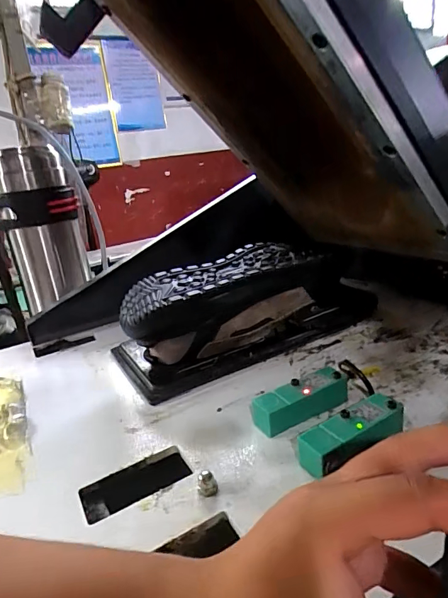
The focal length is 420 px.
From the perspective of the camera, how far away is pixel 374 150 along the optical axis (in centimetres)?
41.9

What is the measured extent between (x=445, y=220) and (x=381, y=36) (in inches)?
7.73

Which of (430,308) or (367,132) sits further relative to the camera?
(430,308)

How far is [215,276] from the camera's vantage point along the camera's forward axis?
0.466 m

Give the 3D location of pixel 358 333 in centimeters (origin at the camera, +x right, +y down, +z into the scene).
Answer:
(15.9, 4.1, 49.2)

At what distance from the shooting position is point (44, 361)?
52.4cm

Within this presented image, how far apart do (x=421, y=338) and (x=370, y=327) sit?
2.34 inches

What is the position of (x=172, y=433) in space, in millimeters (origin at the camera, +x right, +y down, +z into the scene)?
(-44, 115, 356)

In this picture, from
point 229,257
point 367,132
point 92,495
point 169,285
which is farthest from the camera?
point 229,257

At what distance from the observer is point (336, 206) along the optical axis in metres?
0.594

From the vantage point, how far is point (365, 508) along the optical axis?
14.7 centimetres

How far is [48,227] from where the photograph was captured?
615 mm

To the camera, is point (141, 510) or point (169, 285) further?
point (169, 285)

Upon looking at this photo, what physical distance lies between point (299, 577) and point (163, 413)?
250 mm

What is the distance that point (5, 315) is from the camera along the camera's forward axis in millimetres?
980

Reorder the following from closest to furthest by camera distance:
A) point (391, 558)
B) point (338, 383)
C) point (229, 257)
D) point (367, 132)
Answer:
point (391, 558) → point (338, 383) → point (367, 132) → point (229, 257)

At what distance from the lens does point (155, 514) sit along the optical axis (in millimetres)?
276

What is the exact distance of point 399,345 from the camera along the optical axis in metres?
0.452

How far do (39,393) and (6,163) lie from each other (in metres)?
0.343

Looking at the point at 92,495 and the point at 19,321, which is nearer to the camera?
the point at 92,495

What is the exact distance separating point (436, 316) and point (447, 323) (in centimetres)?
2.7

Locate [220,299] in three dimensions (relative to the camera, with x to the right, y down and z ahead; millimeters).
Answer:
(-4, 0, 434)

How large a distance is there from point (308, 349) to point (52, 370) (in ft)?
0.998
